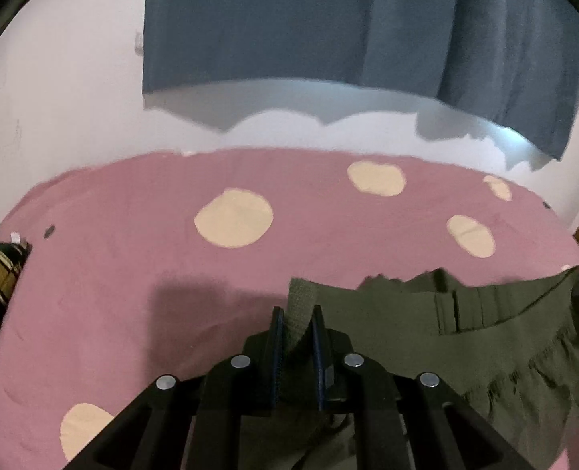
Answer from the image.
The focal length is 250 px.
1. What is the depth value of the point at column 167, row 328? Give it in inches.
8.5
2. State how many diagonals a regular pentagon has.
A regular pentagon has five diagonals.
3. Find the distance between the dark green garment at column 475, row 344 and the camera. Give it in inches.
6.4
4. Quick one: how much further out is the point at column 491, row 244 than the spot at column 134, row 264? Give it in inches.
2.6
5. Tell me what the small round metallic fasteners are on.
The small round metallic fasteners are on the dark green garment.
6. Is the camera more than 6 in away from the point at column 325, row 240? Yes or no?
Yes
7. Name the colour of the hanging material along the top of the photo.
Greyish blue
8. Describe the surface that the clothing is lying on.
Pink with cream polka dots
